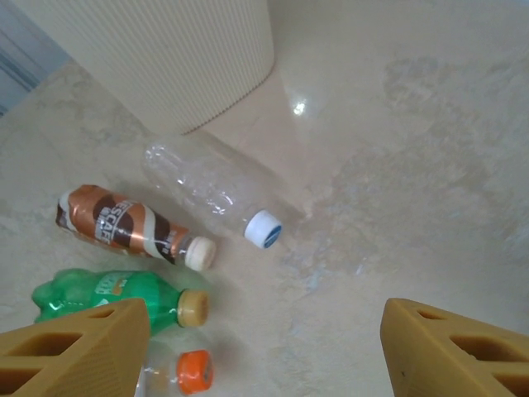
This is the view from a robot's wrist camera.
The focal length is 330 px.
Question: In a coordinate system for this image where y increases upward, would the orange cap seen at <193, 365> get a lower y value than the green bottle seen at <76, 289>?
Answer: yes

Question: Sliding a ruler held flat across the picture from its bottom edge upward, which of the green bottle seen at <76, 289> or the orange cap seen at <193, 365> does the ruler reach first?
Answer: the orange cap

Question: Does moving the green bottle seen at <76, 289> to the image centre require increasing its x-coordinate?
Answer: yes

